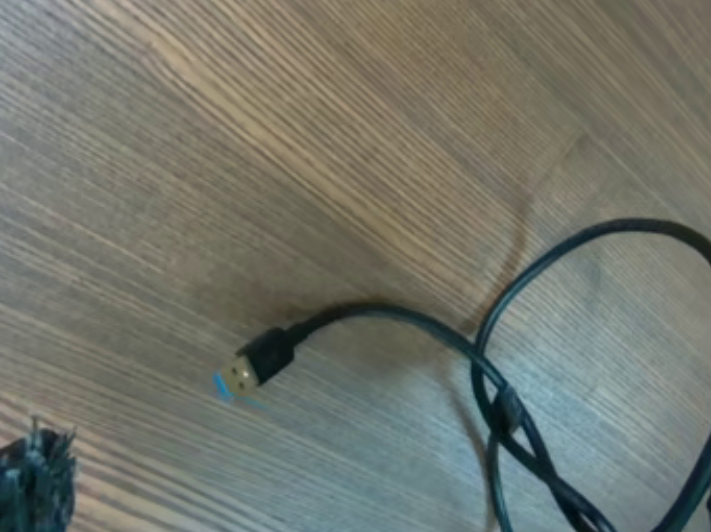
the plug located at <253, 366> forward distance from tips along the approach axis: 14.2 cm
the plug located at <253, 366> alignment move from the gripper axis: 5.7 cm left and 8.8 cm down
